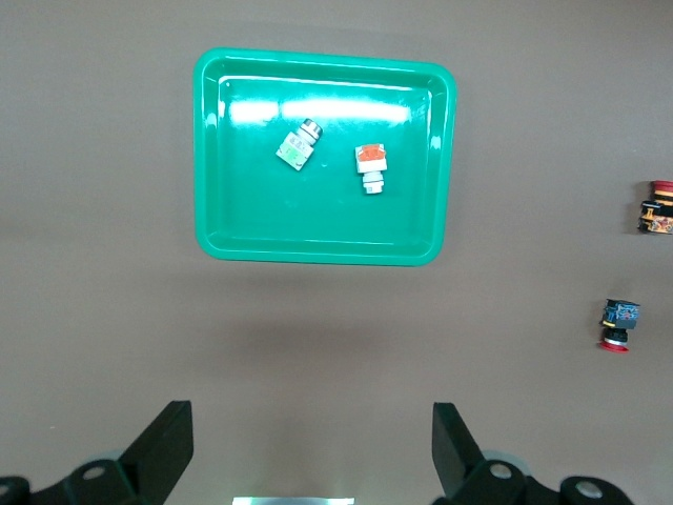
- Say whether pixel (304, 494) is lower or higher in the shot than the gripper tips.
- lower
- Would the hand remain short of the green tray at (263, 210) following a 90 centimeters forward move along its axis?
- no
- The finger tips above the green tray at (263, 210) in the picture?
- no
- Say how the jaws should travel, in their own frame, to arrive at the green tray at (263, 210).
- 0.096 meters to the left, 0.091 meters up, 0.407 meters forward
